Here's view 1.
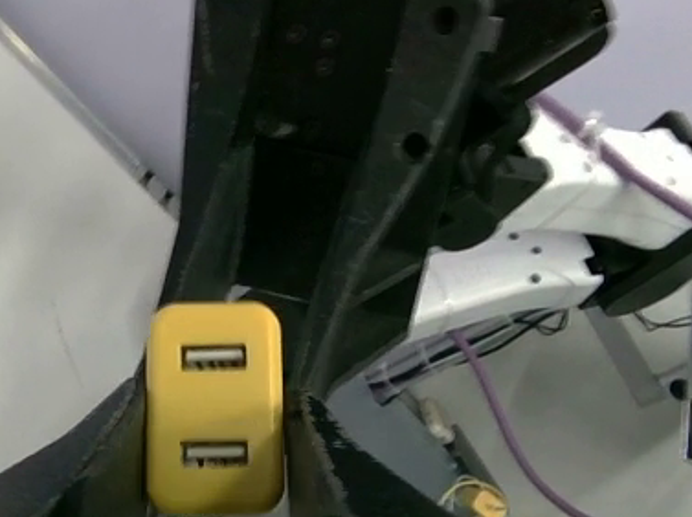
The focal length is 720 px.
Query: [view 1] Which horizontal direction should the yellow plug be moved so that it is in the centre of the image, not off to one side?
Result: right
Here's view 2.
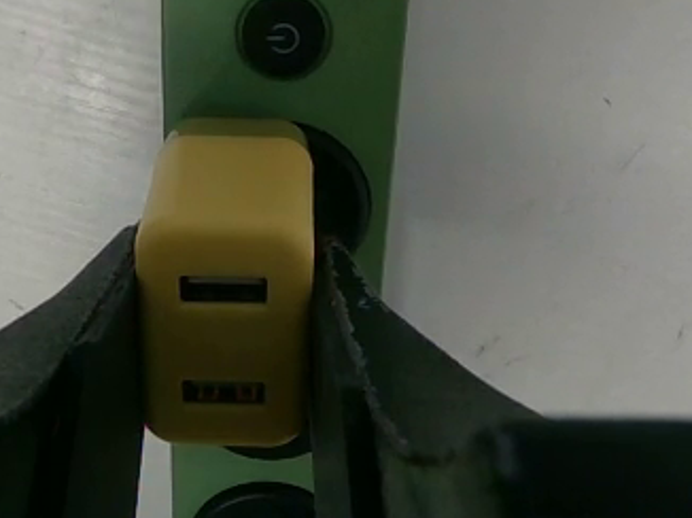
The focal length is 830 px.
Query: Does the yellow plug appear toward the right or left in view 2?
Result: left
